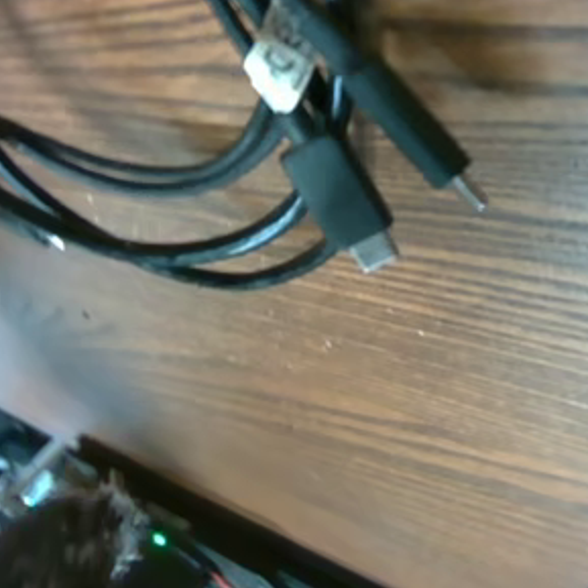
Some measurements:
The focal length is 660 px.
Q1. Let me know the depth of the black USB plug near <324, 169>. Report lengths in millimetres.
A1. 119

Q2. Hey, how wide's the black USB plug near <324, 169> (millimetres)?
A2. 12

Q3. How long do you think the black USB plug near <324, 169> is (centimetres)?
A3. 2.7

